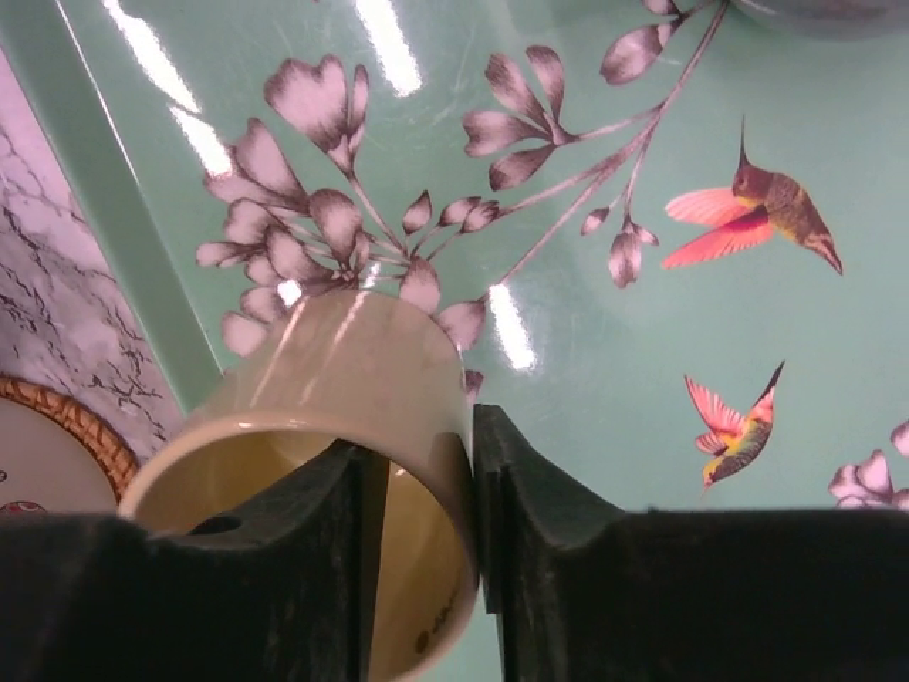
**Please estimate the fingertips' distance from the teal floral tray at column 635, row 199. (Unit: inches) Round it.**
4

